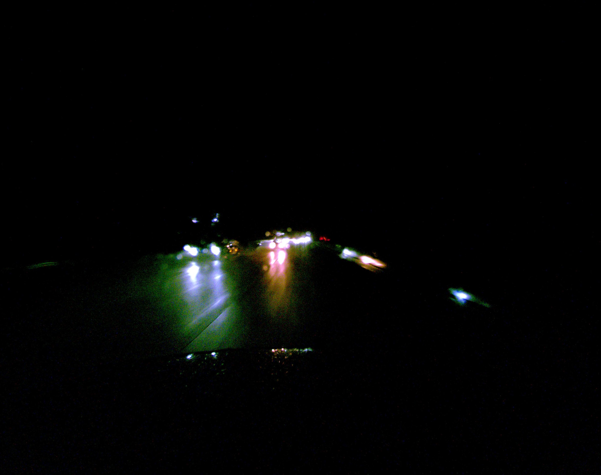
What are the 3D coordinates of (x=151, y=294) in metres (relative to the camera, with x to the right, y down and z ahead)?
(-4.87, 1.76, 6.85)

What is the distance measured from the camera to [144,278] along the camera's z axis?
9.99 m

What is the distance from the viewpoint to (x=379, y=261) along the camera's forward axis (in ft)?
27.8

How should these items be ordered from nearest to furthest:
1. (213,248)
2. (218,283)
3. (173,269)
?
(218,283) → (173,269) → (213,248)

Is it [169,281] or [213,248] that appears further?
[213,248]

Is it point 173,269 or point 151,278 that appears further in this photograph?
point 173,269

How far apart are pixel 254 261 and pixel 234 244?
5.57 metres

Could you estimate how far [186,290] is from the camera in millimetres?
7276

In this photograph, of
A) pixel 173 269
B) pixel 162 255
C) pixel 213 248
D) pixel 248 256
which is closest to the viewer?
pixel 173 269

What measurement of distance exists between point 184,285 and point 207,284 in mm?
887

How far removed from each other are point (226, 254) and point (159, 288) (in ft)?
35.4

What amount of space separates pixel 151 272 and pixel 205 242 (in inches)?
229

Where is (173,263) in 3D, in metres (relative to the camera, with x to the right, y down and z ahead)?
(-9.63, 1.81, 15.88)

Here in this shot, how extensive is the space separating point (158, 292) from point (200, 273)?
378cm

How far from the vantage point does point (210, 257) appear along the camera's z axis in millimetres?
17193

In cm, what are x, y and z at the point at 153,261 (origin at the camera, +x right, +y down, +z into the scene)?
(-1272, 189, 1808)

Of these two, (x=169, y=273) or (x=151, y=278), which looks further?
(x=169, y=273)

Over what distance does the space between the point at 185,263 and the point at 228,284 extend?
404 inches

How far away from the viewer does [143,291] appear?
729 cm

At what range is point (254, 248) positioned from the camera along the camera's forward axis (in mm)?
28410

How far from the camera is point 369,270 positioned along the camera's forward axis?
9.45m

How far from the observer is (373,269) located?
9104mm

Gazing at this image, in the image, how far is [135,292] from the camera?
7.22 m
